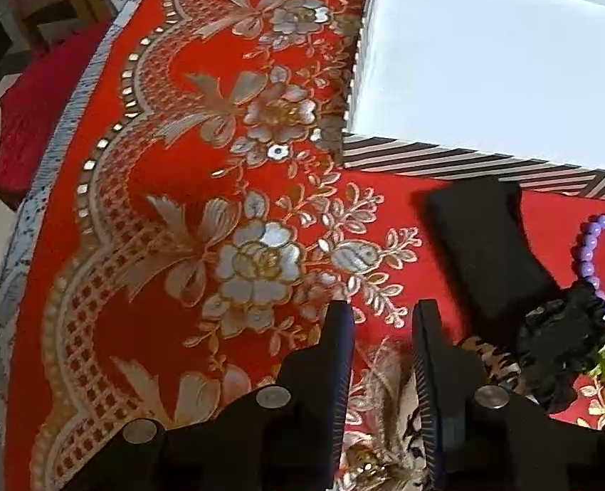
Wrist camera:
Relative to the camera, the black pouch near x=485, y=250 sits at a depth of 20.5 cm.
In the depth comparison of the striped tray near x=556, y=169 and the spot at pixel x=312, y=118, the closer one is the striped tray near x=556, y=169.
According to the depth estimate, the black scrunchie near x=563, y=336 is 17.8 cm from the camera.
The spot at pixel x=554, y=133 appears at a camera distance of 24.9 cm.
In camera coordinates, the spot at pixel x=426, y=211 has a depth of 24.3 cm.
